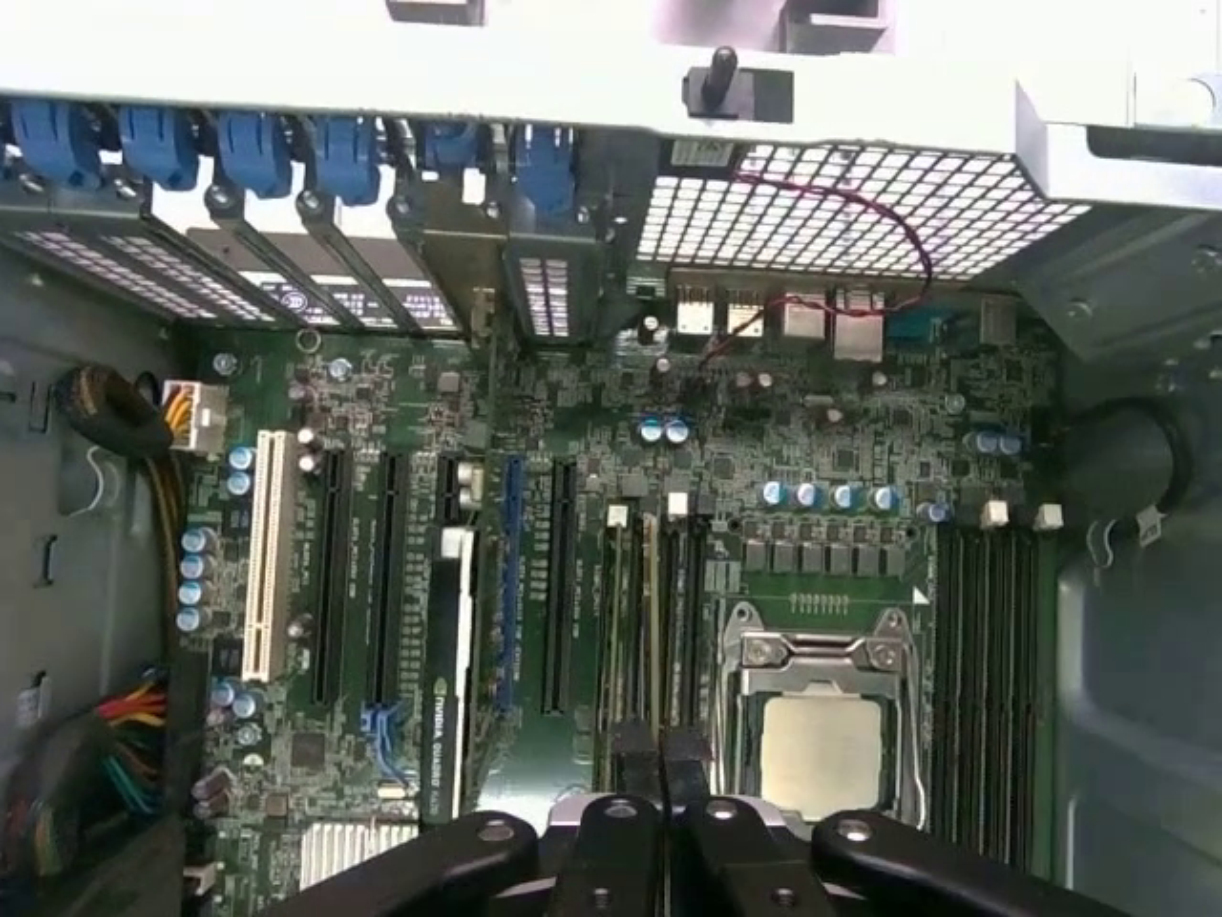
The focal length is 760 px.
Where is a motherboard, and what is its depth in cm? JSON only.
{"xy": [489, 554], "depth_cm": 21.1}
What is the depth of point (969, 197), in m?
0.186
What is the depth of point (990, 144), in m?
0.133
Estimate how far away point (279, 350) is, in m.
0.275
